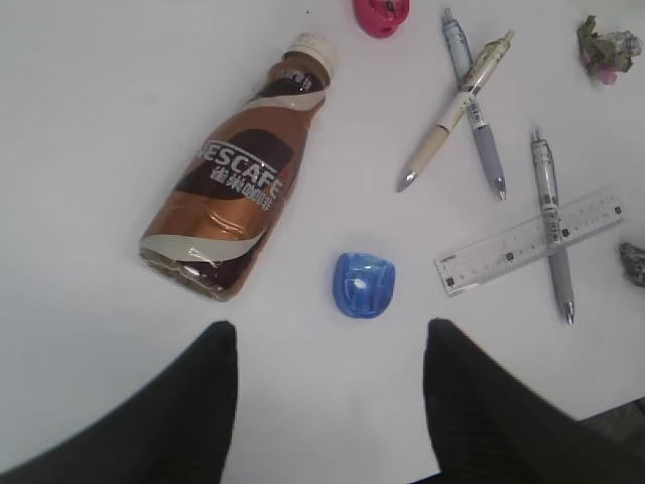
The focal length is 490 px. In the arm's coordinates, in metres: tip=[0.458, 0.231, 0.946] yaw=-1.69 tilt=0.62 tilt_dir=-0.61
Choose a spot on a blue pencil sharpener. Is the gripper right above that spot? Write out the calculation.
Blue pencil sharpener: at (365, 285)
Where the gripper would land: (227, 327)
Offset right in the picture ≈ 0.080 m
Offset up in the picture ≈ 0.026 m
Picture right, in the arm's axes = (cos(yaw), sin(yaw)) = (cos(-1.69), sin(-1.69)) = (-0.119, -0.993)
Picture up, in the arm's axes = (-sin(yaw), cos(yaw)) = (0.993, -0.119)
Move = offset right × picture right + offset up × picture up = 0.080 × (-0.119, -0.993) + 0.026 × (0.993, -0.119) = (0.016, -0.083) m
Goal = tip + move = (0.458, 0.231) + (0.016, -0.083) = (0.474, 0.148) m
Distance to move = √(0.016² + (-0.083)²) = 0.085 m
Lined up (within 0.02 m)? 0.085 ≥ 0.02, so no
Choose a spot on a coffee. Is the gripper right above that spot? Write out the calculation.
Coffee: at (242, 192)
Where the gripper would land: (227, 327)
Offset right in the picture ≈ -0.003 m
Offset up in the picture ≈ 0.069 m
Picture right, in the arm's axes = (cos(yaw), sin(yaw)) = (cos(-1.69), sin(-1.69)) = (-0.119, -0.993)
Picture up, in the arm's axes = (-sin(yaw), cos(yaw)) = (0.993, -0.119)
Move = offset right × picture right + offset up × picture up = -0.003 × (-0.119, -0.993) + 0.069 × (0.993, -0.119) = (0.069, -0.005) m
Goal = tip + move = (0.458, 0.231) + (0.069, -0.005) = (0.527, 0.226) m
Distance to move = √(0.069² + (-0.005)²) = 0.069 m
Lined up (within 0.02 m)? 0.069 ≥ 0.02, so no
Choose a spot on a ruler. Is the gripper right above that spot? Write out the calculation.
Ruler: at (505, 247)
Where the gripper would land: (227, 327)
Offset right in the picture ≈ 0.198 m
Offset up in the picture ≈ 0.057 m
Picture right, in the arm's axes = (cos(yaw), sin(yaw)) = (cos(-1.69), sin(-1.69)) = (-0.119, -0.993)
Picture up, in the arm's axes = (-sin(yaw), cos(yaw)) = (0.993, -0.119)
Move = offset right × picture right + offset up × picture up = 0.198 × (-0.119, -0.993) + 0.057 × (0.993, -0.119) = (0.033, -0.203) m
Goal = tip + move = (0.458, 0.231) + (0.033, -0.203) = (0.491, 0.028) m
Distance to move = √(0.033² + (-0.203)²) = 0.206 m
Lined up (within 0.02 m)? 0.206 ≥ 0.02, so no
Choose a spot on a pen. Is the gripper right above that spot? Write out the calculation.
Pen: at (549, 217)
Where the gripper would land: (227, 327)
Offset right in the picture ≈ 0.234 m
Offset up in the picture ≈ 0.080 m
Picture right, in the arm's axes = (cos(yaw), sin(yaw)) = (cos(-1.69), sin(-1.69)) = (-0.119, -0.993)
Picture up, in the arm's axes = (-sin(yaw), cos(yaw)) = (0.993, -0.119)
Move = offset right × picture right + offset up × picture up = 0.234 × (-0.119, -0.993) + 0.080 × (0.993, -0.119) = (0.052, -0.242) m
Goal = tip + move = (0.458, 0.231) + (0.052, -0.242) = (0.510, -0.011) m
Distance to move = √(0.052² + (-0.242)²) = 0.248 m
Lined up (within 0.02 m)? 0.248 ≥ 0.02, so no
